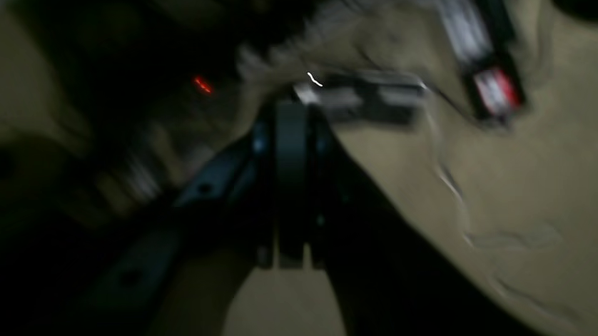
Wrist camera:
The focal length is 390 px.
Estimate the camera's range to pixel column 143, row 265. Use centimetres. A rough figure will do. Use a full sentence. The z-distance from the camera to pixel column 143, row 265 is 6 cm.
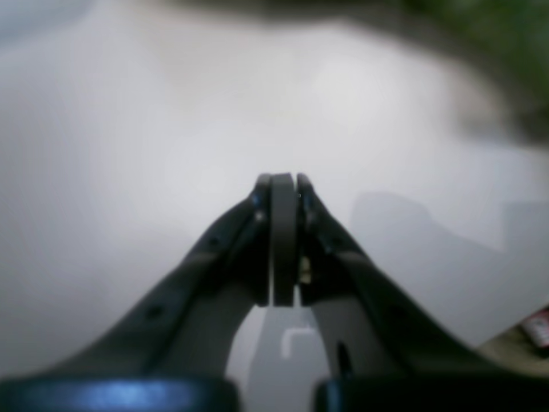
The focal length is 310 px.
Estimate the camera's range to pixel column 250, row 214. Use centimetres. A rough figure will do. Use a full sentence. The z-distance from the camera to pixel column 250, row 214 is 10 cm.
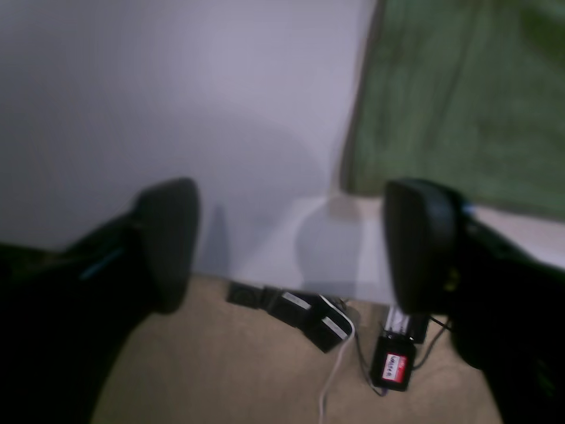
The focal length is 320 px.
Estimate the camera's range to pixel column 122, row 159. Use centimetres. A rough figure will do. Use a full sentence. The z-distance from the camera to pixel column 122, row 159 is 14 cm.
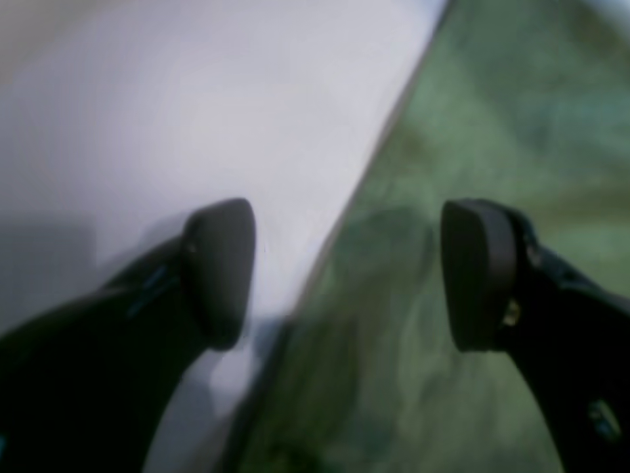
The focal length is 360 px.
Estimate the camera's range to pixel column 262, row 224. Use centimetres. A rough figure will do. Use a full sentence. The z-distance from the camera to pixel column 262, row 224 is 12 cm.
